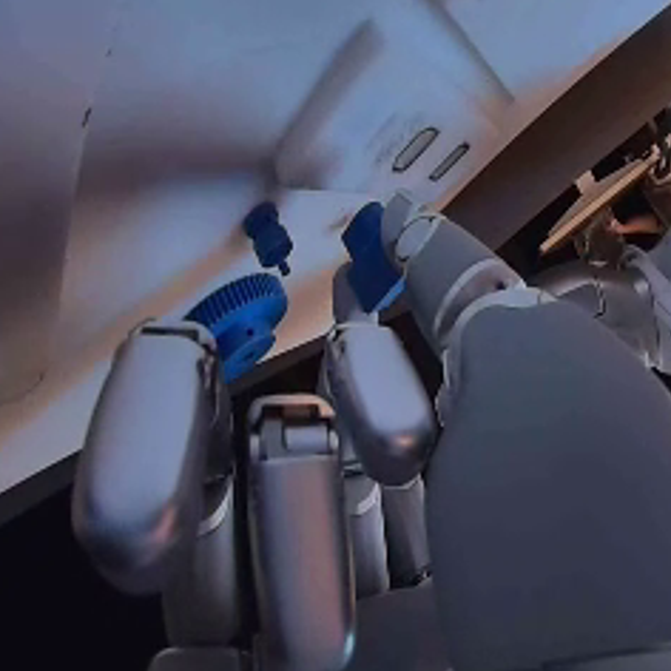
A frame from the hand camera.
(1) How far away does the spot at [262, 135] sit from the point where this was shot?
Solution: I'd estimate 11.1 centimeters.
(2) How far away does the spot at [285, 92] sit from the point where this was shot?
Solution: I'd estimate 10.1 centimeters.
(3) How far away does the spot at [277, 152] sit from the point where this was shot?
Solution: I'd estimate 12.1 centimeters.
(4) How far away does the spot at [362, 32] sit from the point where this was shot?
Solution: I'd estimate 9.5 centimeters.
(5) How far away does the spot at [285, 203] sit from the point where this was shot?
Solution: I'd estimate 14.9 centimeters.
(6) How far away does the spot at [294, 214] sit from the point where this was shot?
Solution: I'd estimate 16.0 centimeters.
